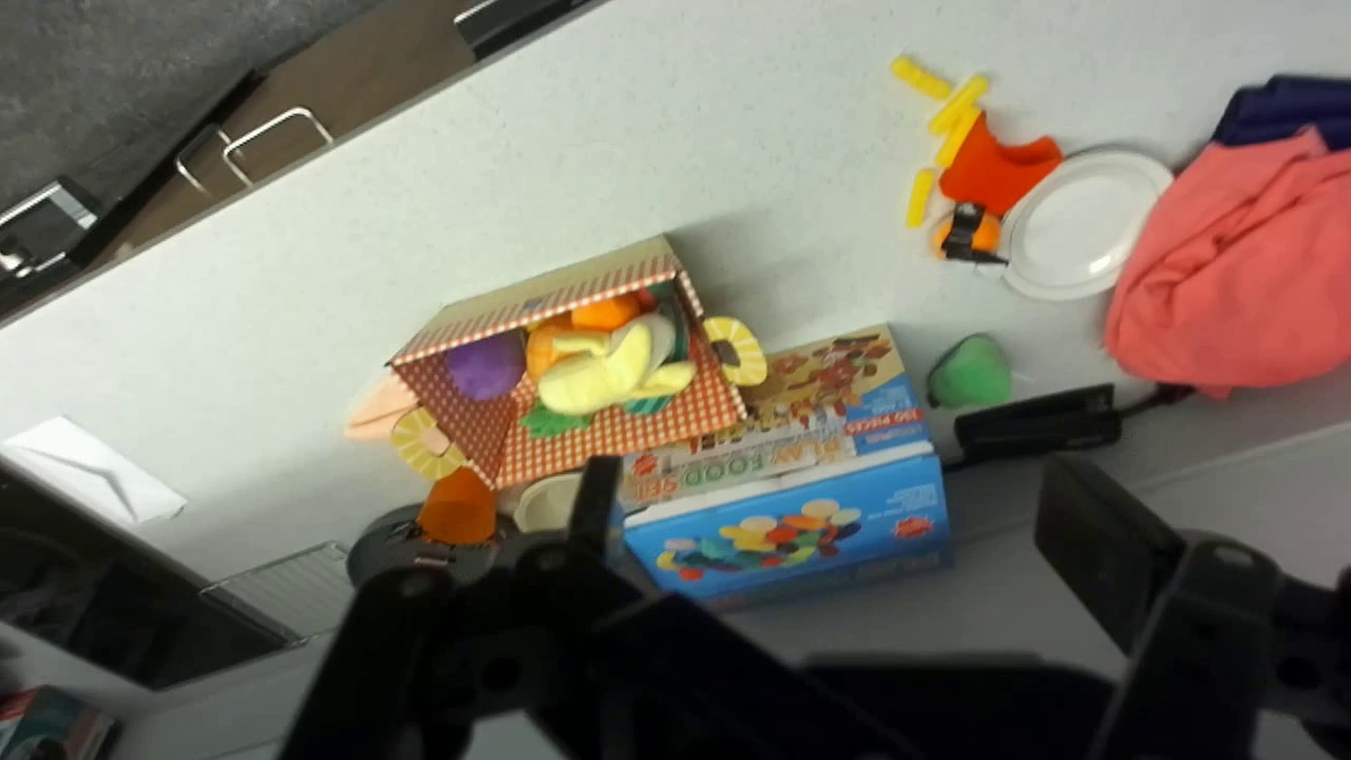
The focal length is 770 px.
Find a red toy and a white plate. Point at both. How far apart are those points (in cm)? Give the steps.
Red toy: pixel (987, 174), depth: about 64.2 cm
White plate: pixel (1092, 226), depth: about 69.4 cm
Difference in the image plane: about 12.0 cm
Depth difference = 69.4 - 64.2 = 5.2 cm
Distance = sqrt(difference in the image plane^2 + depth difference^2) = sqrt(12.0^2 + 5.2^2) = 13.1 cm
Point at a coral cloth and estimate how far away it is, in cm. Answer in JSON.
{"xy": [1234, 274], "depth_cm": 68.2}
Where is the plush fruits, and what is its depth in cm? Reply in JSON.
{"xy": [602, 382], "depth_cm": 61.0}
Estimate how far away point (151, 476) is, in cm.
88.4
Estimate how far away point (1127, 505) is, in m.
0.131
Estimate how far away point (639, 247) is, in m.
0.678
